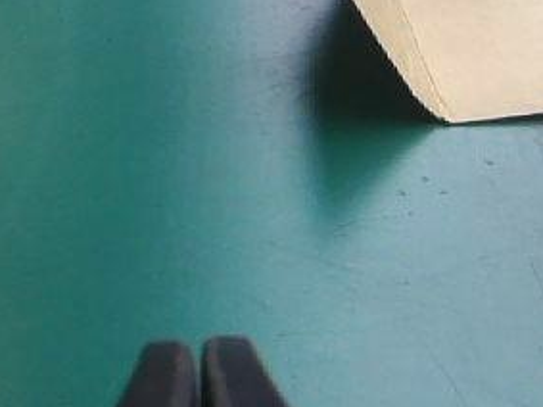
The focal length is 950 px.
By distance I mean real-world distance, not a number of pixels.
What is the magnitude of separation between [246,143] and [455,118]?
95 mm

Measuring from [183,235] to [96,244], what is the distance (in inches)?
1.38

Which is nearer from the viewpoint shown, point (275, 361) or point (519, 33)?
point (275, 361)

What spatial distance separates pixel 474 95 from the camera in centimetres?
44.9

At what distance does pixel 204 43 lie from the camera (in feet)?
1.595

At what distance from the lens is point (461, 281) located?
1.195ft

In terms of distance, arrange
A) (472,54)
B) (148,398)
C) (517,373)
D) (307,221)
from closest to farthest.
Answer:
(148,398)
(517,373)
(307,221)
(472,54)

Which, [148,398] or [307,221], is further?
[307,221]

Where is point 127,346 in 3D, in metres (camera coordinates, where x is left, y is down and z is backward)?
(0.052, 0.052, -0.342)

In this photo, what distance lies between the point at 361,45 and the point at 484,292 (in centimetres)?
16.9

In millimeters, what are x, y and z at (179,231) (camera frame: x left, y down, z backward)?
(37, 11, -385)

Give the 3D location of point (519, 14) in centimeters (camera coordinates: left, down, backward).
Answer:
(-12.7, -9.8, -50.0)

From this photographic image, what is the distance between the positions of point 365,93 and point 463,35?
0.229 ft

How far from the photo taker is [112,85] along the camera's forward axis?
460 millimetres

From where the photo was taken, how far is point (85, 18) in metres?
0.505

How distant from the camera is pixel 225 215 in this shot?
391mm

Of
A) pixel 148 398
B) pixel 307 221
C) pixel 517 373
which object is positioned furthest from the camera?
pixel 307 221

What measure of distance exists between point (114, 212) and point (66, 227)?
0.021m

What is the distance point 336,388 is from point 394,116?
0.155 metres

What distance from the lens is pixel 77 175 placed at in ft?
1.345

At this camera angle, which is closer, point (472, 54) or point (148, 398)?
point (148, 398)

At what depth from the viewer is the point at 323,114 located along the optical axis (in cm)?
44.1

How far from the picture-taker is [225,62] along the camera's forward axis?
1.551ft
